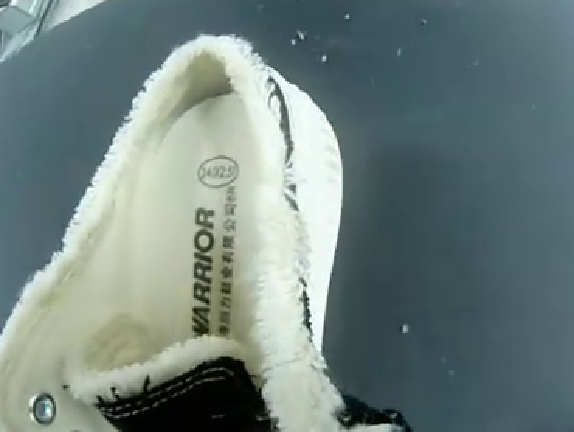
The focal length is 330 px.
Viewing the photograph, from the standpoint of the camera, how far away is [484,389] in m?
0.171

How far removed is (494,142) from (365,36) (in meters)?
0.108

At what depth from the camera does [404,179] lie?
18.5 centimetres

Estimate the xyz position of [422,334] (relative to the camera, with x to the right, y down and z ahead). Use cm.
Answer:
(8.3, 7.1, 17.9)

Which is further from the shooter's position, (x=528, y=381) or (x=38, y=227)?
(x=38, y=227)

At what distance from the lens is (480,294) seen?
17.5 centimetres

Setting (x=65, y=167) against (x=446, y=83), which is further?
(x=65, y=167)

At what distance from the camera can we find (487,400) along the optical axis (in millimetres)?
170

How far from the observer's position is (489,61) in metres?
0.180

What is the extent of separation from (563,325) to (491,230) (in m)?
0.099

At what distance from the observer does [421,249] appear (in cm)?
18.2

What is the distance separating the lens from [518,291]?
6.73 inches

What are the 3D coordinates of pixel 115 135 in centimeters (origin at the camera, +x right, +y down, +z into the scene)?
(-12.4, -6.2, 21.1)

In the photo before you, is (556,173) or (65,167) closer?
(556,173)

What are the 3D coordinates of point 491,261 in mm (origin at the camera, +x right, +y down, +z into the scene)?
(127, 24, 175)

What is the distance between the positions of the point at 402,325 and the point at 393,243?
0.050 m

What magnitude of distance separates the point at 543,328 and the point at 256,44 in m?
0.276

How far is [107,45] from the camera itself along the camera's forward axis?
22.0 cm

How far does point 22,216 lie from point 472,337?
0.369m

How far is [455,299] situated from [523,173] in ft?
0.317

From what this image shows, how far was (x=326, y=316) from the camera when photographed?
18.7 cm
